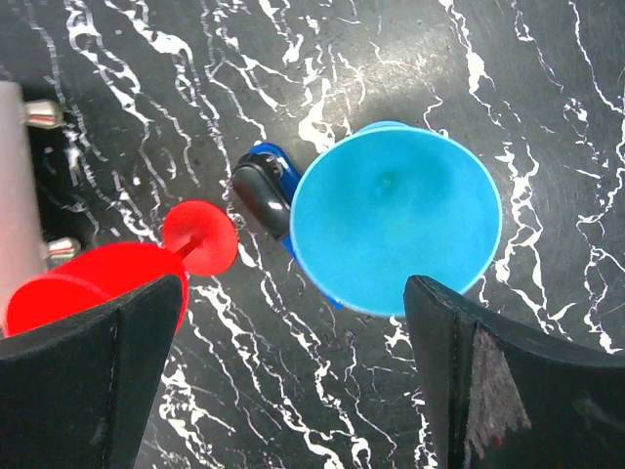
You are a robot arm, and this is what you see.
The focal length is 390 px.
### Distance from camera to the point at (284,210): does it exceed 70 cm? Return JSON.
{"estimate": false}

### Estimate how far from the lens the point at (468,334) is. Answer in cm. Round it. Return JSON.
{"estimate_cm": 9}

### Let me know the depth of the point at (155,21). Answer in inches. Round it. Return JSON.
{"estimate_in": 12}

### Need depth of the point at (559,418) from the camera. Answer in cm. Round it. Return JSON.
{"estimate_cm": 6}

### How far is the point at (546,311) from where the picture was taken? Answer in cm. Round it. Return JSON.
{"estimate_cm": 33}

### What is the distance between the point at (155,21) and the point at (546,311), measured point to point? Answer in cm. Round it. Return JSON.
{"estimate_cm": 40}

